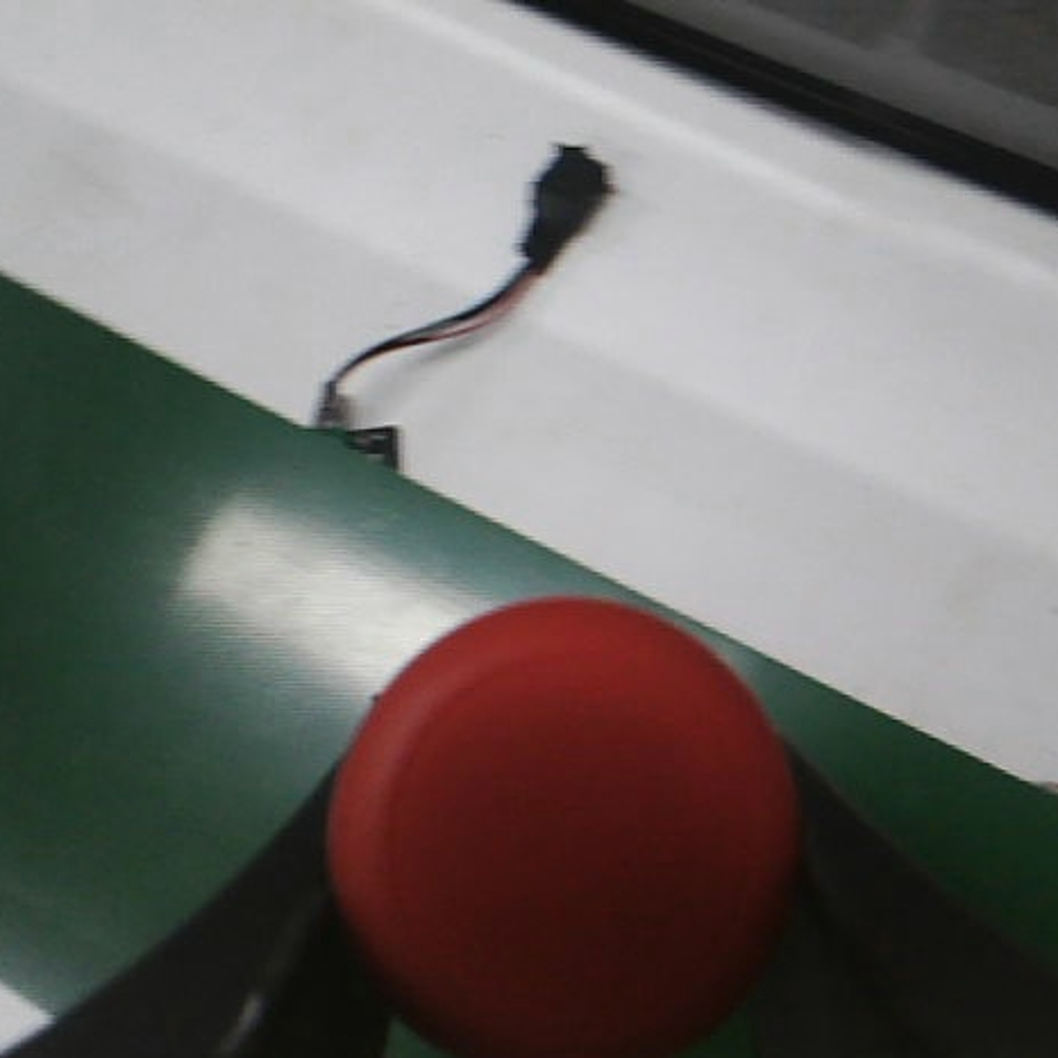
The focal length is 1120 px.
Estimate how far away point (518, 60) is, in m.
0.390
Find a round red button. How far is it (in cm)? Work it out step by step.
Pixel: (561, 829)
Opposite edges: (448, 634), (687, 1044)
Span in pixels = sqrt((687 - 448)^2 + (1044 - 634)^2) = 475 px
Real span ≈ 3.5 cm
Depth = focal length * real span / span in pixels = 1120 * 3.5 / 475 = 8.3 cm
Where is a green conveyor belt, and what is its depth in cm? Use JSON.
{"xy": [91, 659], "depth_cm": 27.9}
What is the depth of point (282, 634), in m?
0.275
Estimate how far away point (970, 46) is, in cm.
29.7
